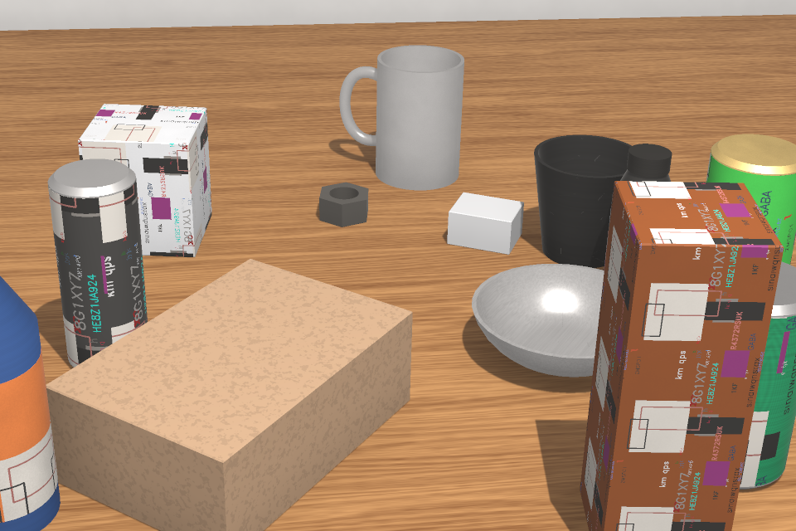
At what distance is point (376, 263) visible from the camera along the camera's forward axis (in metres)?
0.967

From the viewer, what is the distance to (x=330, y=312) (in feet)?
2.516

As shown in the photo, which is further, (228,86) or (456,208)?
(228,86)

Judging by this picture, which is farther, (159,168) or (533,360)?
(159,168)

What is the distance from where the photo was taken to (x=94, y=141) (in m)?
0.927

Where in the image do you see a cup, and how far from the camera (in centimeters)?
(576, 196), 93.1 centimeters

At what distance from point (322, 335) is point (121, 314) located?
0.465 ft

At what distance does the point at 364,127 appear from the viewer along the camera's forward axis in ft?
3.992

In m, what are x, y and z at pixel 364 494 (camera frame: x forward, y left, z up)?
(0.717, 0.019, -0.130)

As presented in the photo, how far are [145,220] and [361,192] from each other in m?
0.181

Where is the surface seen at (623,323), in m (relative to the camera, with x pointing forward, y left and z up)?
(0.604, -0.108, -0.028)

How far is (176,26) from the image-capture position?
4.876 feet

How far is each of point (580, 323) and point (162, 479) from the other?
0.342 metres

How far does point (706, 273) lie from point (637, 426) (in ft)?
0.288

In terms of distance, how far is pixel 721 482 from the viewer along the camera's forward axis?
2.079ft

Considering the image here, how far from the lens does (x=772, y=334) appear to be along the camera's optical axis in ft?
2.215

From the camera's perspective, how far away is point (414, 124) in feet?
3.481

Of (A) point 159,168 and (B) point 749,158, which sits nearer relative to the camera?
(B) point 749,158
